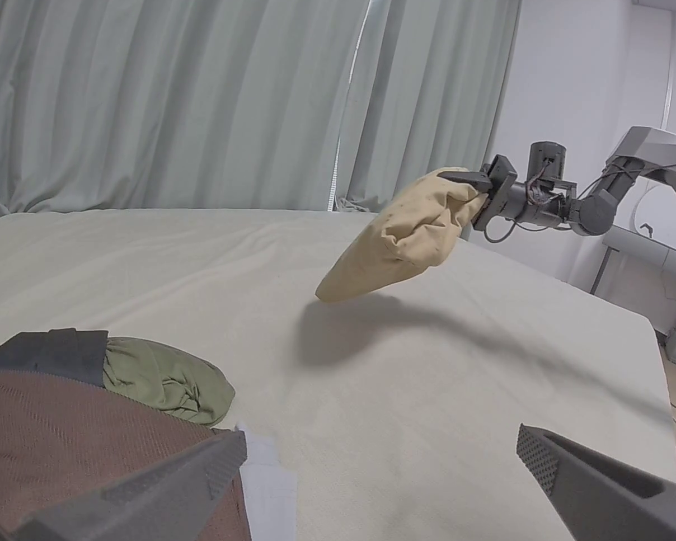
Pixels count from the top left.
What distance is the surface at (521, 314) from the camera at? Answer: 23.2 in
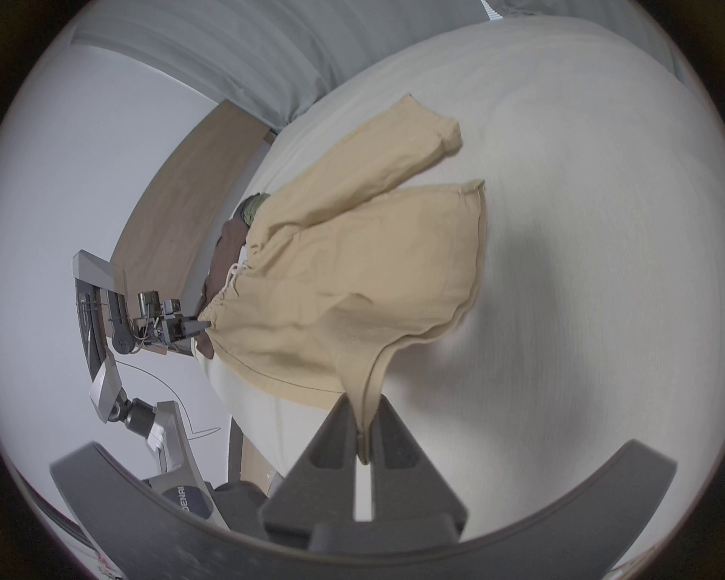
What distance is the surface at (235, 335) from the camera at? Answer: 10.8 in
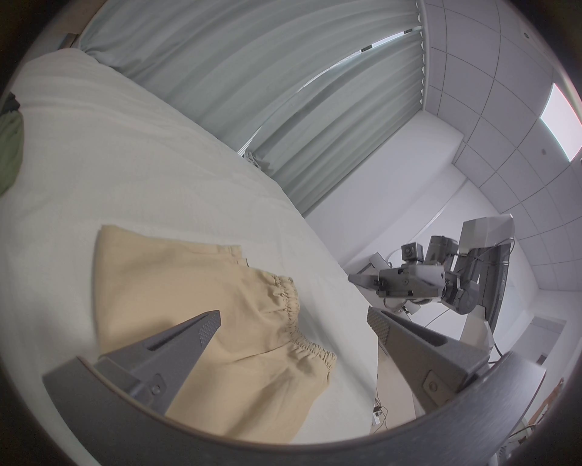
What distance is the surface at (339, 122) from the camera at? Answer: 51.3 in
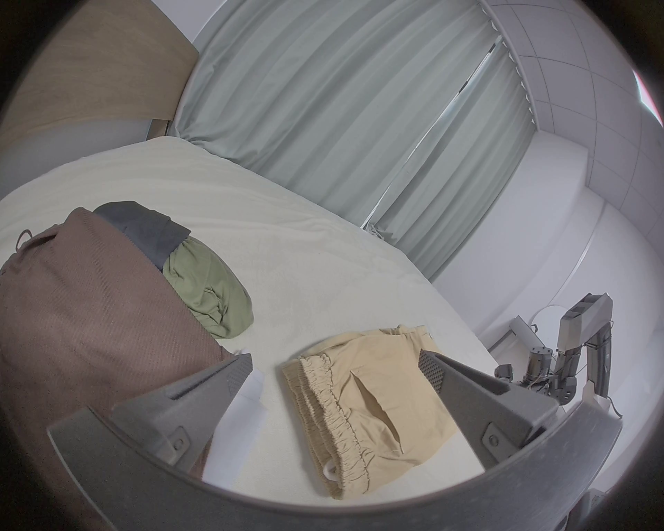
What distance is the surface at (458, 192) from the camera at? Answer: 56.5 in
